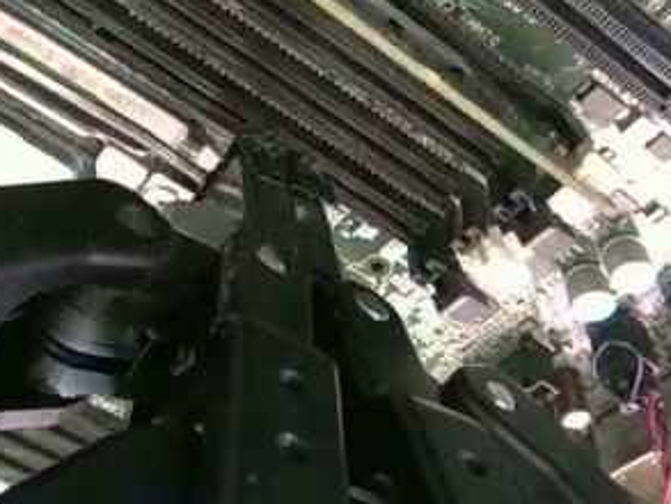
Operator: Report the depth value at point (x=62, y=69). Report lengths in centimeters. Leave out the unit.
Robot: 15.4
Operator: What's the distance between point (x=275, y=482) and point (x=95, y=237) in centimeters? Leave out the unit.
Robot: 3.8
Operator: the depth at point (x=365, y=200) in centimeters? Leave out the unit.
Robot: 17.0
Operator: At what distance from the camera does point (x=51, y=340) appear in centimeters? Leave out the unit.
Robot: 10.2
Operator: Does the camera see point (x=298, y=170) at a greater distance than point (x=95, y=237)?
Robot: yes
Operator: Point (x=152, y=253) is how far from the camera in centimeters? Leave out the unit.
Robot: 10.4
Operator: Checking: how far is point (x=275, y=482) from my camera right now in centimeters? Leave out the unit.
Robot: 7.7
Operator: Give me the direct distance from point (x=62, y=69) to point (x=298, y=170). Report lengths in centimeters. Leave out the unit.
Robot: 4.5
